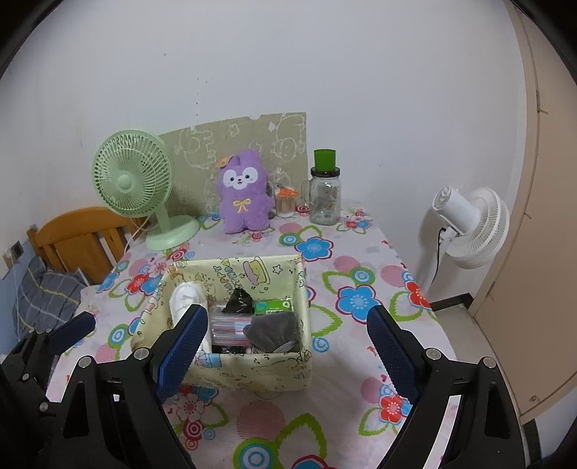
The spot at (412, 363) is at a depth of 6.5 cm.
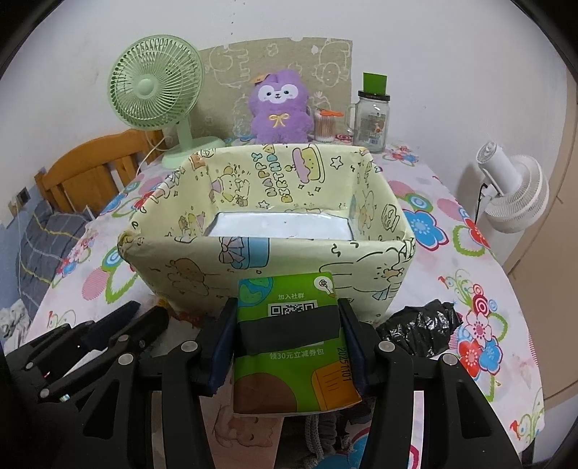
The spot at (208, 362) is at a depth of 6.7 cm.
